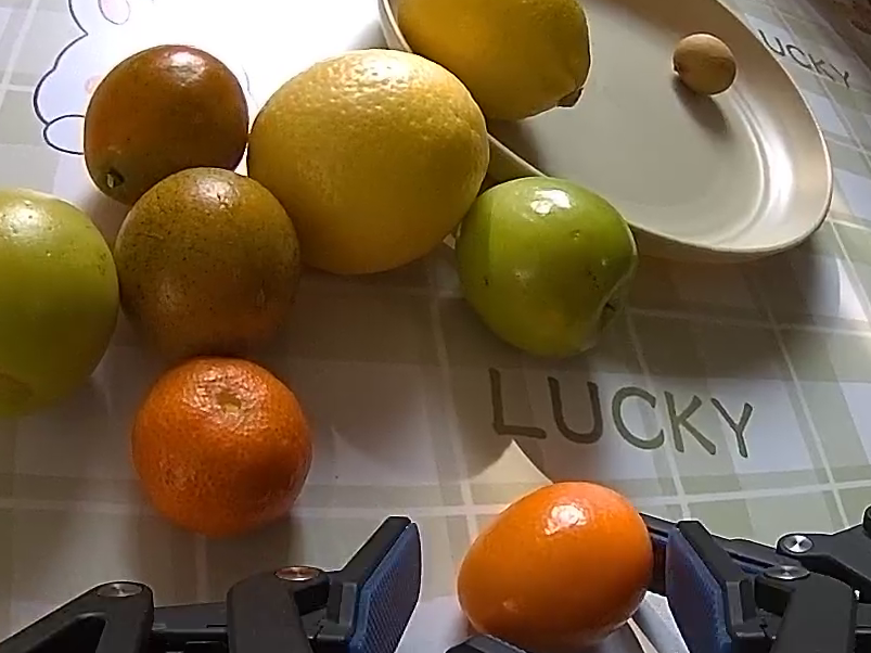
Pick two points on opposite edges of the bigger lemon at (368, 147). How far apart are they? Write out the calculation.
Actual size ≈ 5.2 cm
Edge pixels: (315, 64), (432, 247)
Size in the image = √((432 - 315)² + (247 - 64)²) = 217 px
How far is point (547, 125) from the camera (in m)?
0.274
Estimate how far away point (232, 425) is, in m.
0.143
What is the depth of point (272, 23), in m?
0.249
